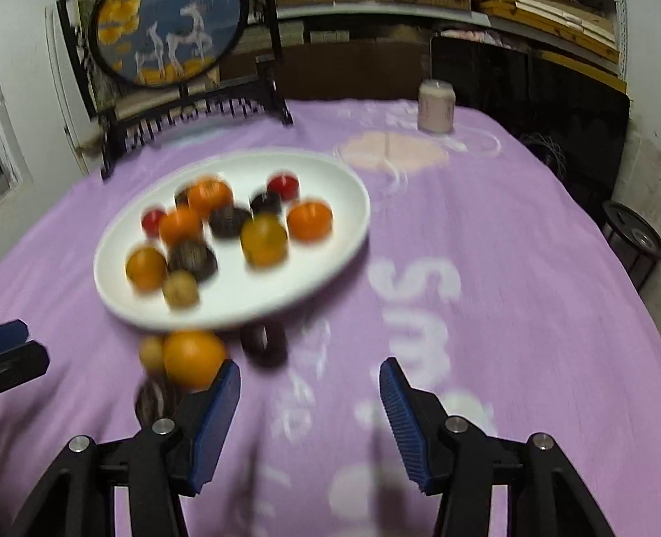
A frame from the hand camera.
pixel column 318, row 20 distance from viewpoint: 96 centimeters.
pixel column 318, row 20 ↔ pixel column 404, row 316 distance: 129 centimeters.
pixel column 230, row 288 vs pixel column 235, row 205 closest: Pixel column 230, row 288.
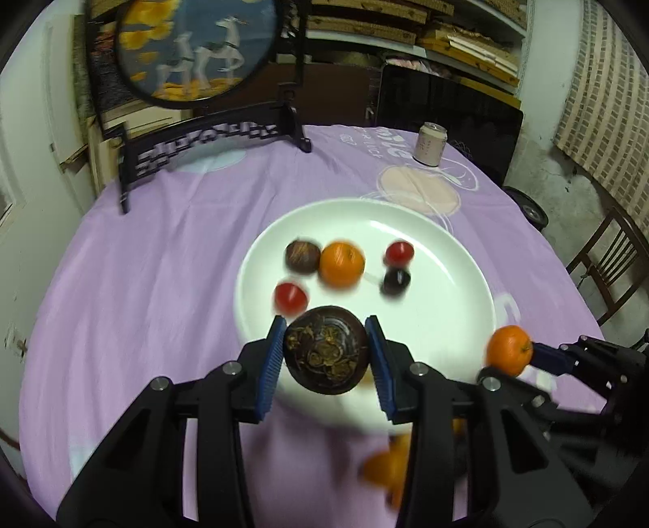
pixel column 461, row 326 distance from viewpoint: 22 centimeters.
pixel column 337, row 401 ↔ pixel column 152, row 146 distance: 48 centimeters.
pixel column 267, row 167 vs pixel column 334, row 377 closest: Pixel column 334, row 377.
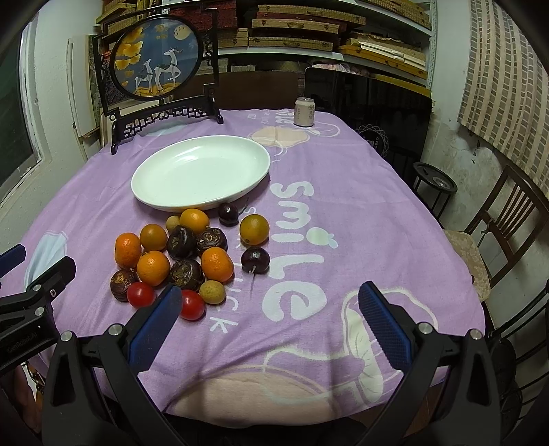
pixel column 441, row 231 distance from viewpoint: 27 centimeters.
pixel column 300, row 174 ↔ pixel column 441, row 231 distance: 28 centimeters.
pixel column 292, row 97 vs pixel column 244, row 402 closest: Pixel column 244, row 402.
